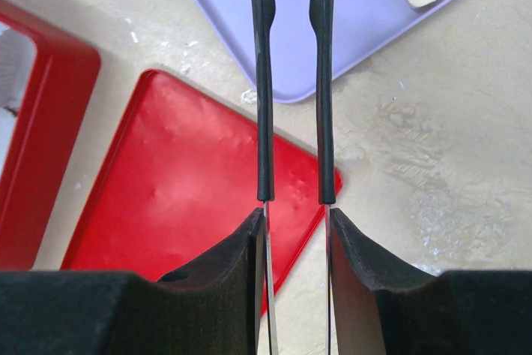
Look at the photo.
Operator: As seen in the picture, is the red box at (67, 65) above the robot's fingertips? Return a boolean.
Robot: True.
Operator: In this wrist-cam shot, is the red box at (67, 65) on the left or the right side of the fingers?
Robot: Hmm, left.
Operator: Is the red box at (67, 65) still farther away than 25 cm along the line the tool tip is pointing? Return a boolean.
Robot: false
